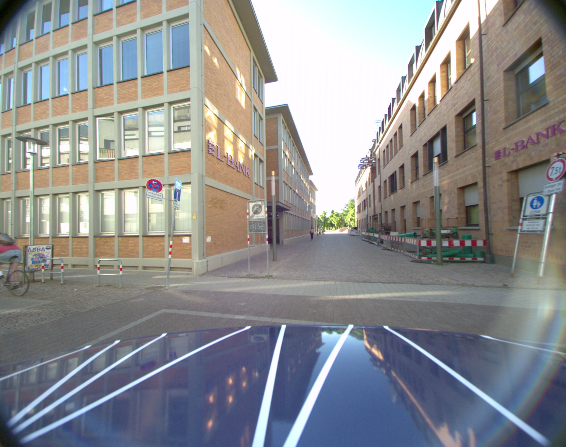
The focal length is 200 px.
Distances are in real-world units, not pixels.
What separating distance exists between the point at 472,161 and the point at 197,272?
12.7 meters

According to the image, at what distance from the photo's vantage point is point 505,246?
7447 millimetres

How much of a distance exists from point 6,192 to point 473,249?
21.9 meters

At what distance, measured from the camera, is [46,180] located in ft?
30.0

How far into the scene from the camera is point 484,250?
8.35m

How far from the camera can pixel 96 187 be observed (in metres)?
8.38

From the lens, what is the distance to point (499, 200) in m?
7.68

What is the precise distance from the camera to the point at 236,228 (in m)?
10.4

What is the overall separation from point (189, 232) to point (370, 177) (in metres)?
32.6

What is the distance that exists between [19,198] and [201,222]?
9967 mm

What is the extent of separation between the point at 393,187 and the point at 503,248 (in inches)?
613

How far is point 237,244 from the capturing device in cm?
1046

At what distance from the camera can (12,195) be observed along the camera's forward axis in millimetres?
9638

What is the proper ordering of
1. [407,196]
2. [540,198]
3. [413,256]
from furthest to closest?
[407,196], [413,256], [540,198]

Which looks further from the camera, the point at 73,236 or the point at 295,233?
the point at 295,233

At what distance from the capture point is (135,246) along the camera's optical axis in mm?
7957

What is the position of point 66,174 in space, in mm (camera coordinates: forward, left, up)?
(8867, 9690, 2261)

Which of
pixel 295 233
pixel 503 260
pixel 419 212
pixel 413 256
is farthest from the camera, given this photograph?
pixel 295 233

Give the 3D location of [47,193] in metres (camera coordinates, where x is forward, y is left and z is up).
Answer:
(9.12, 10.88, 1.46)

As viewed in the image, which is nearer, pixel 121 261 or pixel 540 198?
pixel 540 198

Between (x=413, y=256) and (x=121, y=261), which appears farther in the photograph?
(x=413, y=256)

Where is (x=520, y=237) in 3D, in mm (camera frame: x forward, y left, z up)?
(5890, -6995, -355)

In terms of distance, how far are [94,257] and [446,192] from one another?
1778cm
